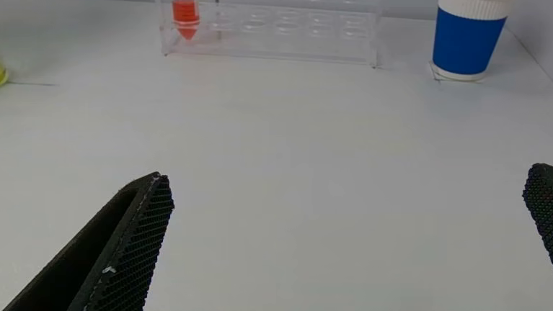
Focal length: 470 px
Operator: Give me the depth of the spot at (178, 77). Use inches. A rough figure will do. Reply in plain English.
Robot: The depth of the spot at (178, 77) is 19 inches.
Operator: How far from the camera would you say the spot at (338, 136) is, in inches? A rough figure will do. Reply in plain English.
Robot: The distance from the camera to the spot at (338, 136) is 16 inches.
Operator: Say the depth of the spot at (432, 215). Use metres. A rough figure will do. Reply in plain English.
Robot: Looking through the camera, the spot at (432, 215) is about 0.32 metres away.
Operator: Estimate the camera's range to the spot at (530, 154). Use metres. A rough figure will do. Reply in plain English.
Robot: Along the camera's viewing axis, the spot at (530, 154) is 0.38 metres out.
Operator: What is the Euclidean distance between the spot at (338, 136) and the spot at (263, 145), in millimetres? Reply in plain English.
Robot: The vector from the spot at (338, 136) to the spot at (263, 145) has a length of 65 millimetres.
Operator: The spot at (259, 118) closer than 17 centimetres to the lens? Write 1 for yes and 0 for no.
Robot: 0
